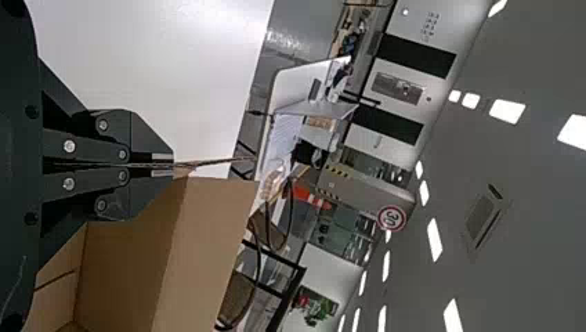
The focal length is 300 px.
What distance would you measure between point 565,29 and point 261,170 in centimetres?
479.2

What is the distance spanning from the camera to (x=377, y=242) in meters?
10.75

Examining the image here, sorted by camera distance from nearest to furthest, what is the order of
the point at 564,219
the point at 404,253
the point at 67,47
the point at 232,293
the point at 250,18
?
the point at 67,47
the point at 250,18
the point at 232,293
the point at 564,219
the point at 404,253

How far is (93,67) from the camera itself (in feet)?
0.85

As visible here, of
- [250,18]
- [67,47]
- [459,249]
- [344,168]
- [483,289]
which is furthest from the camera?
[344,168]

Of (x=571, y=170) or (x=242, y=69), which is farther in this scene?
(x=571, y=170)

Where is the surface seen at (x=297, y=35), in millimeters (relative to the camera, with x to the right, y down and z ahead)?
(49, -1416, 3256)

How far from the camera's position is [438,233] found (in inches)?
205.93

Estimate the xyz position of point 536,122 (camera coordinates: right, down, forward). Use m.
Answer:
(2.892, -0.505, 3.517)

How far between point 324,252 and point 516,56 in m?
8.52

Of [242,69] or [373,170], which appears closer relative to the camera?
[242,69]

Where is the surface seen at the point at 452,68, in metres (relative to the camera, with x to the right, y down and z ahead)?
(4.877, -2.958, 9.100)

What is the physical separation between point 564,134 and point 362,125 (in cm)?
775.7

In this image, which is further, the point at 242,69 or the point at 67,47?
the point at 242,69

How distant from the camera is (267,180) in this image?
120.0 centimetres

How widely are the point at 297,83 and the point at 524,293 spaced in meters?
2.81

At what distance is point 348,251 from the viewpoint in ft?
36.78

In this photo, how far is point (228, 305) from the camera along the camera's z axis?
1.70 meters

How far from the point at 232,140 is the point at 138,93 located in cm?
25.2

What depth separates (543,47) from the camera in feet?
13.74

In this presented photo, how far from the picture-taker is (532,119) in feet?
11.95

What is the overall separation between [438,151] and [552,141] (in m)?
4.75

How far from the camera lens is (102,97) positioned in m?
0.28
